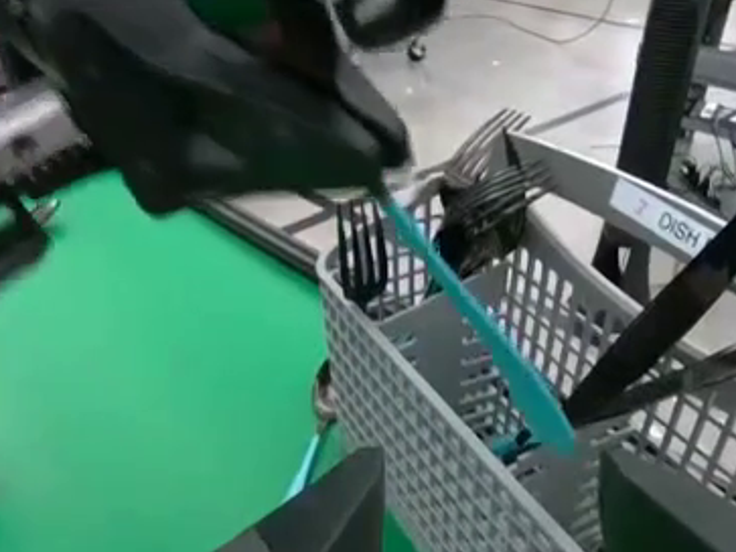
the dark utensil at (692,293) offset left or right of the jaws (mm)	right 80
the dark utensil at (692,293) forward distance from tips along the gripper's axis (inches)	4.9
